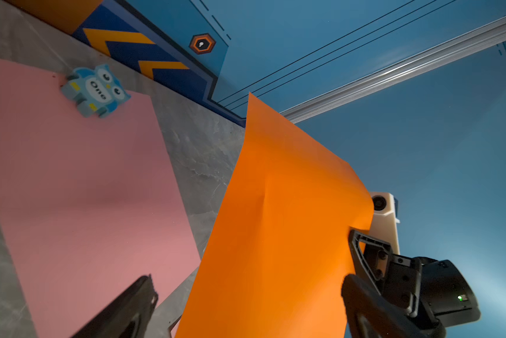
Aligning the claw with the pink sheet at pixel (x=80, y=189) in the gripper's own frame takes 19 cm left and 3 cm down.
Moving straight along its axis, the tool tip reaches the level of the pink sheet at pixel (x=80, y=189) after 13 cm.
